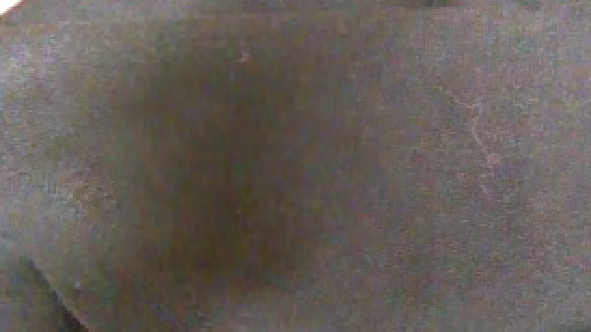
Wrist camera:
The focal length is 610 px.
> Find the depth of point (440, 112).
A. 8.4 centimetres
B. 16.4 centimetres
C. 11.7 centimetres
B.
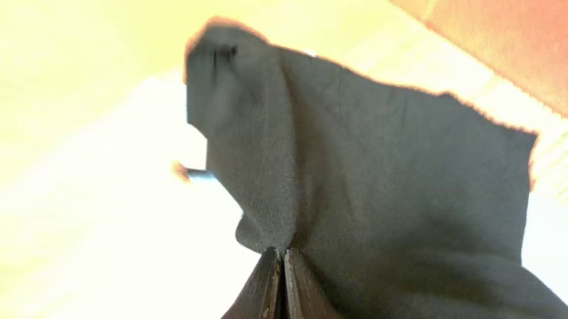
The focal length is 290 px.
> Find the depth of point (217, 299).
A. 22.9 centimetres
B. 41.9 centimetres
A.
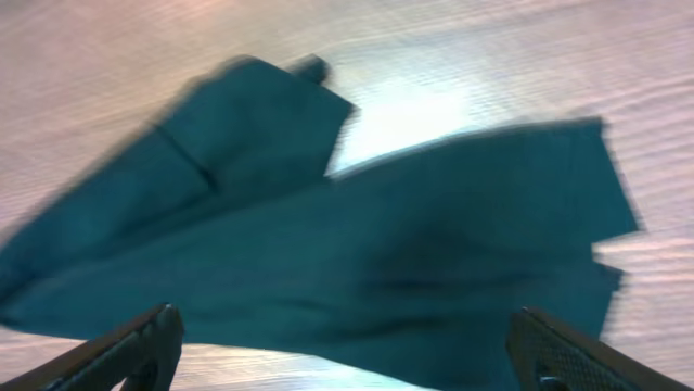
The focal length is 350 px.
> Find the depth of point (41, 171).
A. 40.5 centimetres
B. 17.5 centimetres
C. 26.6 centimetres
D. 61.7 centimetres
A.
